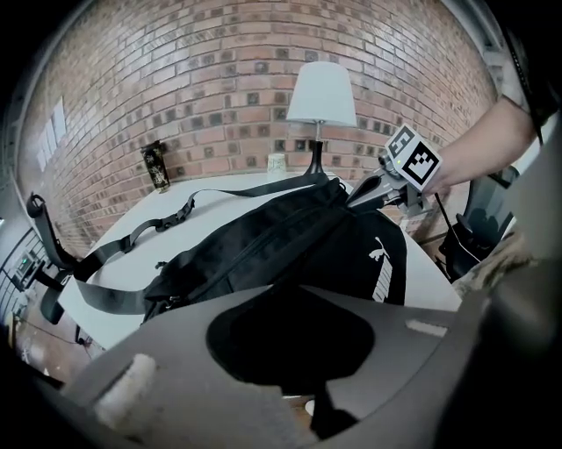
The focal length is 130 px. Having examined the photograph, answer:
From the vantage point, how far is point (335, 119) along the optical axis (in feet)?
0.89

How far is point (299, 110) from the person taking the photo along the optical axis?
288 mm

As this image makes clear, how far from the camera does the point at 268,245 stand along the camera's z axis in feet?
0.46

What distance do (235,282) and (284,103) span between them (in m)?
0.56

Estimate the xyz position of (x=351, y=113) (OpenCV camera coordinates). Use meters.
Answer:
(0.195, -0.303, 0.281)

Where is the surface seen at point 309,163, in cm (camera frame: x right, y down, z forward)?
(12.1, -25.2, 53.6)

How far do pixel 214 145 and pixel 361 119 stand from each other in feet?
2.02

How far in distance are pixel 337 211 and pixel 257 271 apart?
15.2 centimetres

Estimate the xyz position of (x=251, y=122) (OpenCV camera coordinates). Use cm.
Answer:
(-11.1, -37.2, 41.9)

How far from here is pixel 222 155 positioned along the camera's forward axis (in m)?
0.48

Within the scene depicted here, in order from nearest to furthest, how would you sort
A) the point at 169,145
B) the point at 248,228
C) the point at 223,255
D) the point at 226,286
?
the point at 226,286 → the point at 223,255 → the point at 248,228 → the point at 169,145

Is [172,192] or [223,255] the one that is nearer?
[223,255]

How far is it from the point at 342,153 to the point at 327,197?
15.61 inches

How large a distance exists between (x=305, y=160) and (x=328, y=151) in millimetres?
111

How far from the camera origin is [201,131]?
1.338 feet

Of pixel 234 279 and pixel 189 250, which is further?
pixel 189 250

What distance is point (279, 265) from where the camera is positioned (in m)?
0.12

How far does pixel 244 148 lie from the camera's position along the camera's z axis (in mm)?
476

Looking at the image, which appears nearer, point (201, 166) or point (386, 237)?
point (386, 237)

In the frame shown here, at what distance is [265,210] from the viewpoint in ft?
0.61

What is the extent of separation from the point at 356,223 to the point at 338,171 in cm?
47.1

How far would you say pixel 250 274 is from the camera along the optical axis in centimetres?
12.0

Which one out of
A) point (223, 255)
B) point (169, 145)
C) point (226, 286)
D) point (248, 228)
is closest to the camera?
point (226, 286)
